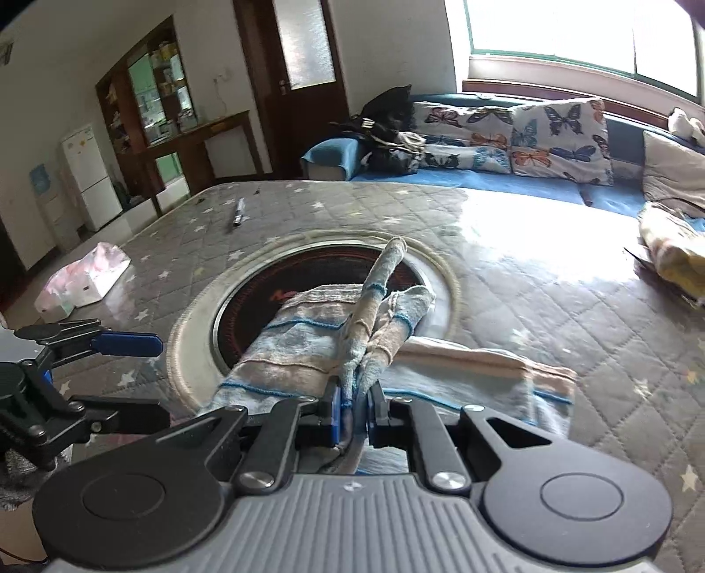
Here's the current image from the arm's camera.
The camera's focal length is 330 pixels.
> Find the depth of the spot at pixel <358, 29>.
156.8 cm
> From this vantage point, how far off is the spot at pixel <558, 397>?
19.6 cm
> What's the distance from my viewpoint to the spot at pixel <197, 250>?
49.9 cm
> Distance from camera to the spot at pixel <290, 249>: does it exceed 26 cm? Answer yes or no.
yes
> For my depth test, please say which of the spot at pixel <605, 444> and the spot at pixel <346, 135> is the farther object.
the spot at pixel <346, 135>
